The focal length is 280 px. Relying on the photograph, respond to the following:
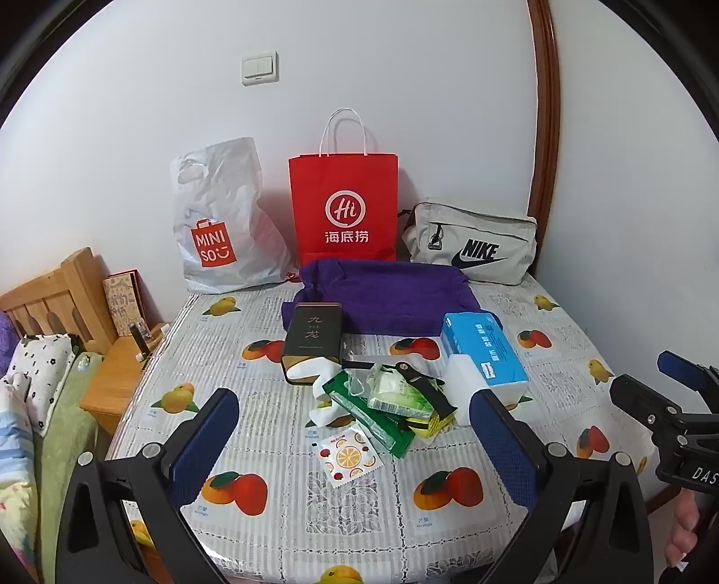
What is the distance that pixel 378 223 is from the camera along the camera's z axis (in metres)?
0.585

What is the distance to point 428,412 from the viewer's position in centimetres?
29.1

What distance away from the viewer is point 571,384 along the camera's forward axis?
0.359m

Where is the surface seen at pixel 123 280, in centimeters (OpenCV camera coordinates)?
(-73.9, -9.9, 65.0)

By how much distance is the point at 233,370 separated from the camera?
1.327ft

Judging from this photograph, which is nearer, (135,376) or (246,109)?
(246,109)

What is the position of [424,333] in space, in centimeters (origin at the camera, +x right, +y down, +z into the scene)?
(12.1, 3.7, 46.8)

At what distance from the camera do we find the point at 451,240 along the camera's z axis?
599 mm

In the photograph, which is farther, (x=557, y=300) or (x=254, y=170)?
(x=557, y=300)

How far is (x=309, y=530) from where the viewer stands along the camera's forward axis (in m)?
0.220

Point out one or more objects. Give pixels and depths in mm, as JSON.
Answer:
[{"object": "grey pouch", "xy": [472, 245], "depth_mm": 591}, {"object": "white plastic bag", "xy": [216, 225], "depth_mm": 462}, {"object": "red paper bag", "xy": [344, 207], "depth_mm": 561}, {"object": "dark box", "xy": [312, 335], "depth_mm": 380}]

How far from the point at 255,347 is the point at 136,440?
10.30 inches

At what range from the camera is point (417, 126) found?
57.5 cm

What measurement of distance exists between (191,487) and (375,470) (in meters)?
0.266

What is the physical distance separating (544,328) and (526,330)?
0.057m

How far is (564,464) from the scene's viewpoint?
5.4 cm

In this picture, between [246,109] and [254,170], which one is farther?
[246,109]

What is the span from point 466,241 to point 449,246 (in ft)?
0.142
